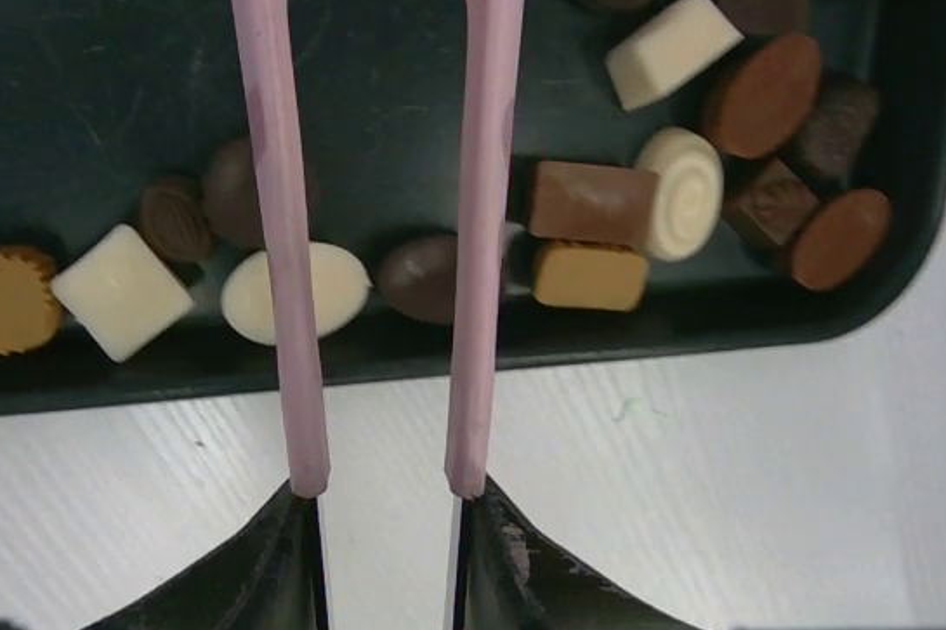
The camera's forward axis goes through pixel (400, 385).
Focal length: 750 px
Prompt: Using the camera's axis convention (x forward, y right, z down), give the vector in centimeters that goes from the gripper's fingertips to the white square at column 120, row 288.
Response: [4.7, -7.1, -4.4]

